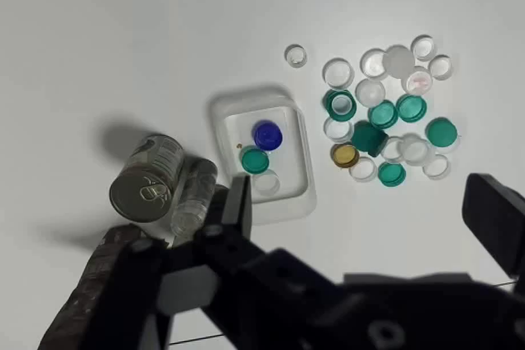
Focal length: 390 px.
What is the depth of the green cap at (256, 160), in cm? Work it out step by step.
Actual size ~ 4.2 cm
Edges: (240, 160), (269, 160)
Size in the image = 269 - 240 = 29 px
Depth = focal length * actual size / size in the image = 390 * 4.2 / 29 = 56.5 cm
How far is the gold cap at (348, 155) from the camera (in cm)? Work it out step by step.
Actual size ~ 4.4 cm
Edges: (330, 155), (359, 155)
Size in the image = 359 - 330 = 29 px
Depth = focal length * actual size / size in the image = 390 * 4.4 / 29 = 59.2 cm
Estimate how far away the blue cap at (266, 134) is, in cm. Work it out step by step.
Actual size ~ 4.6 cm
Edges: (260, 121), (274, 150)
Size in the image = sqrt((274 - 260)**2 + (150 - 121)**2) = 32 px
Depth = focal length * actual size / size in the image = 390 * 4.6 / 32 = 56.1 cm
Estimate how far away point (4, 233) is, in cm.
61.8
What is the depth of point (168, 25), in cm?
49.3
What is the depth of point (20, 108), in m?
0.530
